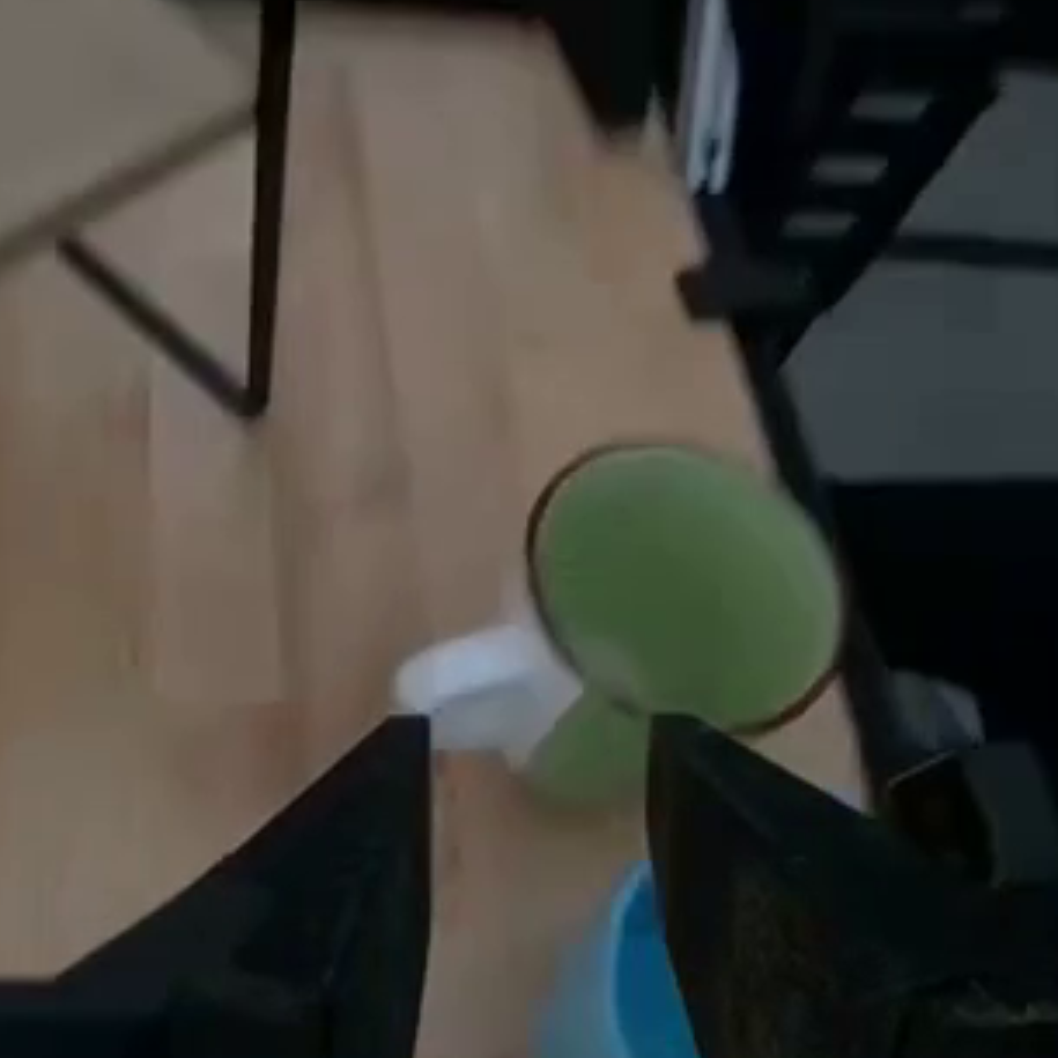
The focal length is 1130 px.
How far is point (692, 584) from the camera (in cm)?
29.4
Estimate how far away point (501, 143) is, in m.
0.507
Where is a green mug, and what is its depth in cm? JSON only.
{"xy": [678, 591], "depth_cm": 29.3}
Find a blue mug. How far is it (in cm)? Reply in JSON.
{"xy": [619, 1056], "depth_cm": 24.7}
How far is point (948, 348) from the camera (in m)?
1.494
